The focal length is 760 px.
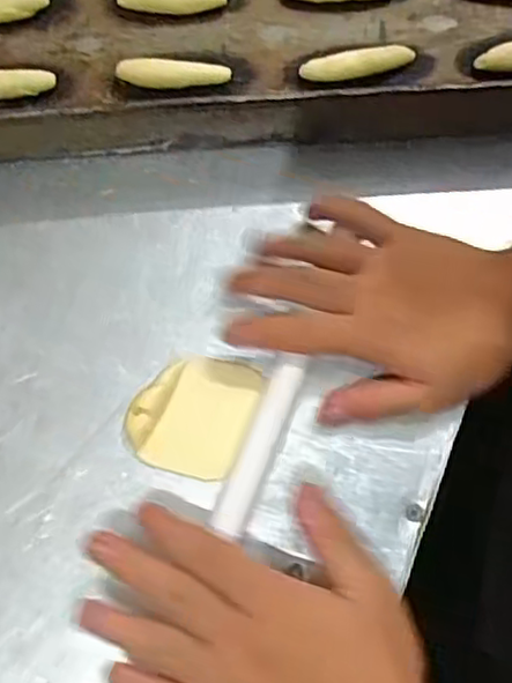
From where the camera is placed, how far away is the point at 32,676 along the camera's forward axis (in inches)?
15.21

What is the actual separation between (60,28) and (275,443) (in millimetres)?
295

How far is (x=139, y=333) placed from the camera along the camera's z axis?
0.430 metres

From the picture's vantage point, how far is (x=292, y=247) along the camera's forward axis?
422 mm

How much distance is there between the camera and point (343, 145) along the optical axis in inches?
18.12

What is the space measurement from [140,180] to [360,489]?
21.8cm

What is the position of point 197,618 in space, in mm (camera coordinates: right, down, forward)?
(-27, 127, 363)

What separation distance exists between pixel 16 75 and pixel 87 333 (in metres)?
0.165

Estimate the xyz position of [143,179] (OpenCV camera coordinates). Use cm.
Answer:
(-6.7, -9.7, 44.9)

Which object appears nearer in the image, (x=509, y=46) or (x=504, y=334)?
(x=504, y=334)

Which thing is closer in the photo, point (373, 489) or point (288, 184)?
point (373, 489)

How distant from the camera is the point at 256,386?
420mm

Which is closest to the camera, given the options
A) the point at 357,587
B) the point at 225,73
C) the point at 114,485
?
the point at 357,587

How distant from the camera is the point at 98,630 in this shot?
1.171ft

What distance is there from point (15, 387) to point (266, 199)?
180mm

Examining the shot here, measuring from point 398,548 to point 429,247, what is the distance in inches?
6.24

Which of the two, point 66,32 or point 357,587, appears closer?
point 357,587

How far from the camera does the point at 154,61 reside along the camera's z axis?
45.6 centimetres

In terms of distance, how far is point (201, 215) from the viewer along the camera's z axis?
1.453 ft

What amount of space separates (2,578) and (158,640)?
94 mm

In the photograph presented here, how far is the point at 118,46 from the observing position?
18.52 inches

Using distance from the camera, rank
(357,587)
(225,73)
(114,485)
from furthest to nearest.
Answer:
(225,73)
(114,485)
(357,587)

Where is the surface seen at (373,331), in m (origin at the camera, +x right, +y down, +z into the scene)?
(0.062, -0.006, 0.398)
